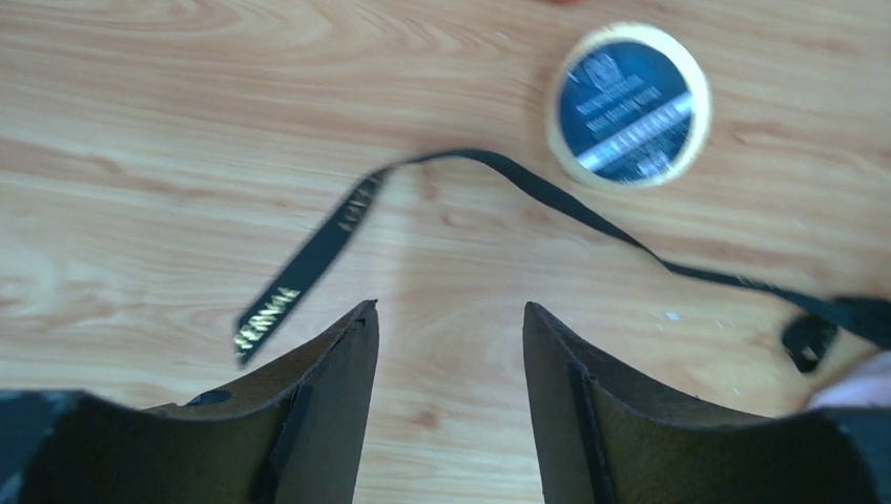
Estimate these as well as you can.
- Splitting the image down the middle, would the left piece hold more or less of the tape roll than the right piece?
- Less
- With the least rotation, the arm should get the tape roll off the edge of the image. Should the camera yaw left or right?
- Left
